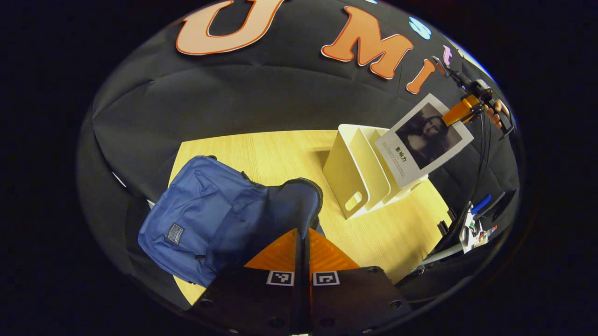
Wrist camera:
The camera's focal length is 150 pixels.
Q: So how far away from us is the schoolbag seen at 210,219 in this picture? Measure in mm. Number only.
A: 263
Q: So how far away from us is point 354,138 in this picture? Measure in mm. Number only.
A: 471
Q: So how far away from us is point 204,258 in this picture? Measure in mm. Number only.
A: 206
Q: So how far away from us is point 376,96 in this picture? Measure in mm. Number only.
A: 568
Q: So how far away from us is point 302,271 in this picture? Measure in mm. Number only.
A: 74
Q: So how far away from us is point 407,92 in this picture? Measure in mm. Number only.
A: 555
Q: I need the actual distance from point 354,138 to the schoolbag seen at 210,219, not the on-screen one. Measure in mm. Number only.
A: 496
